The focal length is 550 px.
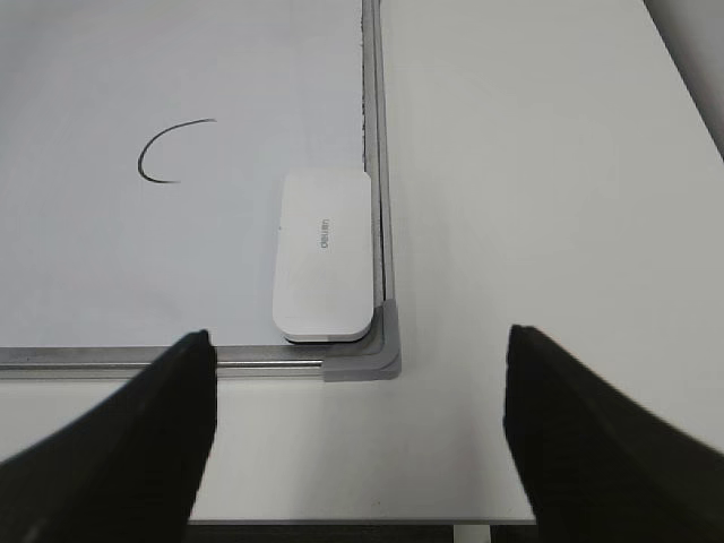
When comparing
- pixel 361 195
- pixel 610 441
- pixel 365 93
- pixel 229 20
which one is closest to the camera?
pixel 610 441

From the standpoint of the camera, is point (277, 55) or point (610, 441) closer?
point (610, 441)

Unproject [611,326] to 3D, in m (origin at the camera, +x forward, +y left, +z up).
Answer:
(0.345, -0.153, -0.047)

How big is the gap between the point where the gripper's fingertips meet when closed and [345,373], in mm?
206

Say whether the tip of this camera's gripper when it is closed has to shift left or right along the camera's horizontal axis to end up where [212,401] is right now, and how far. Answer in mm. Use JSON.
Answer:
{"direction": "left", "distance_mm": 31}

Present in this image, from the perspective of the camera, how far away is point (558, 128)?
445mm

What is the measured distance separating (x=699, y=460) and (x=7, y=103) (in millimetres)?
541

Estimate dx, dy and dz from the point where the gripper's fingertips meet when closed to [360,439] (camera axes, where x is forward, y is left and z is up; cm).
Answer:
(18.8, 0.1, -7.9)

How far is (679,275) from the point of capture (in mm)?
365

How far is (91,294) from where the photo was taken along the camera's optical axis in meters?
0.36

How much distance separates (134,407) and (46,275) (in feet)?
1.08

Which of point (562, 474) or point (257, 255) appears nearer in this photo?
point (562, 474)

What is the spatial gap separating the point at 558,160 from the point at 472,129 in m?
0.07

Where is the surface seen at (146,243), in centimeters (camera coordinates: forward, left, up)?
(38.0, 14.9, 0.5)

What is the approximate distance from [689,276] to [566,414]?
1.073ft

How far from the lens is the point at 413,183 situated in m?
0.41

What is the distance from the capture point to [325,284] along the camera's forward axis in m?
0.32

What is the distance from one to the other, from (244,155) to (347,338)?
18.8 centimetres

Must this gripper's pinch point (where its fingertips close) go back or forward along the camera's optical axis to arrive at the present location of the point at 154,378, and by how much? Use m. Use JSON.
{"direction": "back", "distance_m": 0.026}

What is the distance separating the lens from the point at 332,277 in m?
0.33

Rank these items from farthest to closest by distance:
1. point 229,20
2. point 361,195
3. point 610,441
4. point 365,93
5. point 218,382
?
1. point 229,20
2. point 365,93
3. point 361,195
4. point 218,382
5. point 610,441

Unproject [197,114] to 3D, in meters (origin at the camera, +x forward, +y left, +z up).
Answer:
(0.455, 0.136, 0.111)

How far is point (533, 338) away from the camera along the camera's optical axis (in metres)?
0.11

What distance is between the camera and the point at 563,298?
358mm

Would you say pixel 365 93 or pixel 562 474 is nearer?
pixel 562 474

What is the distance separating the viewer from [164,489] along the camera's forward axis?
9.2 cm
